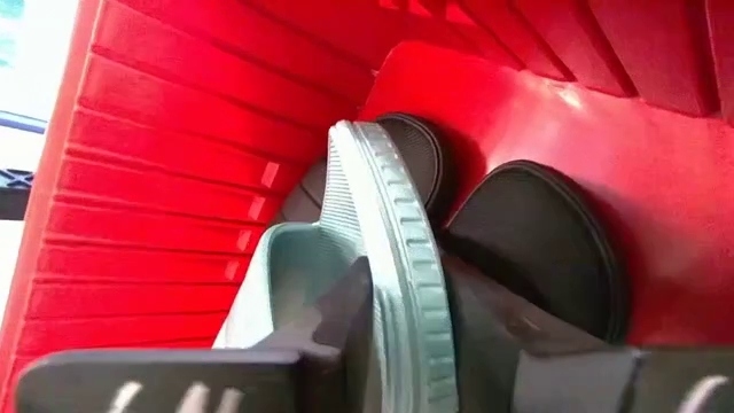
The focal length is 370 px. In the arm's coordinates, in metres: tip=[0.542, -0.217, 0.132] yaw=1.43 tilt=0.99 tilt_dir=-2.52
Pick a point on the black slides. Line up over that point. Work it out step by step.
Black slides: at (539, 252)
Where the gripper would land: (536, 287)
Gap right in the picture ≈ 0.004 m
Gap up in the picture ≈ 0.015 m
Picture right, in the arm's axes = (cos(yaw), sin(yaw)) = (cos(1.43), sin(1.43)) = (0.140, 0.990)
Picture up, in the arm's axes = (-sin(yaw), cos(yaw)) = (-0.990, 0.140)
Move = gap right × picture right + gap up × picture up = 0.004 × (0.140, 0.990) + 0.015 × (-0.990, 0.140) = (-0.014, 0.006) m
New position = tip + move = (0.542, -0.217) + (-0.014, 0.006) = (0.528, -0.211) m
Distance to move = √((-0.014)² + 0.006²) = 0.015 m
Lined up already (within 0.02 m)? 0.015 < 0.02, so yes
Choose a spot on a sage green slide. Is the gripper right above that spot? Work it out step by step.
Sage green slide: at (379, 230)
Where the gripper would land: (536, 287)
Gap right in the picture ≈ 0.005 m (as if seen from straight overhead; perspective puts the point's pixel left of the landing spot)
Gap up in the picture ≈ 0.009 m
Picture right, in the arm's axes = (cos(yaw), sin(yaw)) = (cos(1.43), sin(1.43)) = (0.140, 0.990)
Picture up, in the arm's axes = (-sin(yaw), cos(yaw)) = (-0.990, 0.140)
Move = gap right × picture right + gap up × picture up = 0.005 × (0.140, 0.990) + 0.009 × (-0.990, 0.140) = (-0.008, 0.006) m
New position = tip + move = (0.542, -0.217) + (-0.008, 0.006) = (0.534, -0.211) m
Distance to move = √((-0.008)² + 0.006²) = 0.010 m
Lined up (within 0.02 m)? 0.010 < 0.02, so yes
